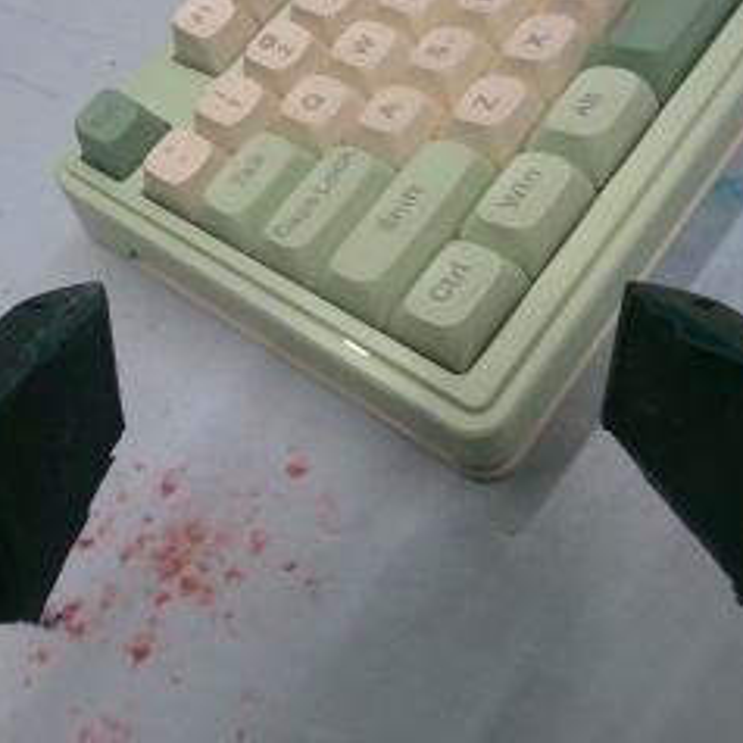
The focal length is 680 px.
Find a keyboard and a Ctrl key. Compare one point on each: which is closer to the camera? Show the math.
Keyboard: at (398, 170), depth ≈ 14.5 cm
Ctrl key: at (466, 291), depth ≈ 12.2 cm
Comparison: 12.2 < 14.5
Answer: Ctrl key
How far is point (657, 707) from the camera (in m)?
0.11
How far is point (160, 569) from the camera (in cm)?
15.0
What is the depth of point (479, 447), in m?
0.12
